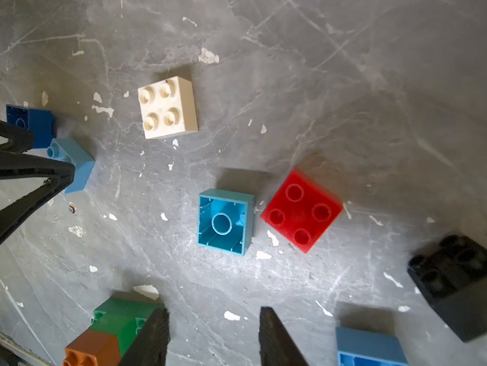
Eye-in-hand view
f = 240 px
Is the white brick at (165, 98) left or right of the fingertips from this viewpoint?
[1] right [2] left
[2] left

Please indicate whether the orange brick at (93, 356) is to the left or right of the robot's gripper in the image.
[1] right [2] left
[2] left

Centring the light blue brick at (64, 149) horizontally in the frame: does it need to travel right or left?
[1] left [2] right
[2] right

